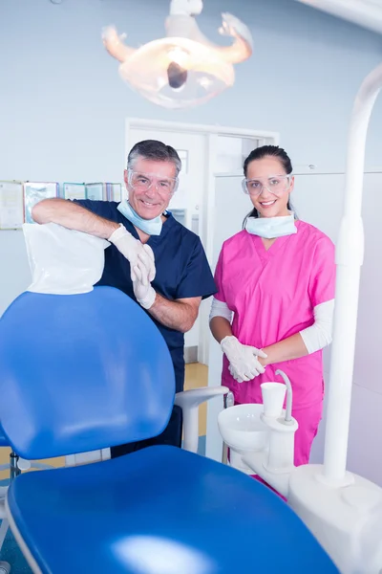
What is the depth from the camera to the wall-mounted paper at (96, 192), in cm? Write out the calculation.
Opposite edges: (85, 191), (106, 191)
True size across the line of sight ≈ 12.0 cm
Apparent size = 106 - 85 = 21 px
Focal length ≈ 530 px
Depth = focal length × true size / apparent size = 530 × 12.0 / 21 = 302.9 cm
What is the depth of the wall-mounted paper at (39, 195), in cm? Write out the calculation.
Opposite edges: (30, 181), (30, 223)
True size across the line of sight ≈ 23.3 cm
Apparent size = 223 - 181 = 42 px
Depth = focal length × true size / apparent size = 530 × 23.3 / 42 = 294.0 cm
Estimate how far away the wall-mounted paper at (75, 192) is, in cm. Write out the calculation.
Opposite edges: (62, 191), (85, 191)
True size across the line of sight ≈ 13.8 cm
Apparent size = 85 - 62 = 23 px
Depth = focal length × true size / apparent size = 530 × 13.8 / 23 = 318.0 cm
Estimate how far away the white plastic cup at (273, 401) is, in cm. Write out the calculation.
Opposite edges: (274, 382), (274, 419)
True size across the line of sight ≈ 5.6 cm
Apparent size = 419 - 382 = 37 px
Depth = focal length × true size / apparent size = 530 × 5.6 / 37 = 80.2 cm
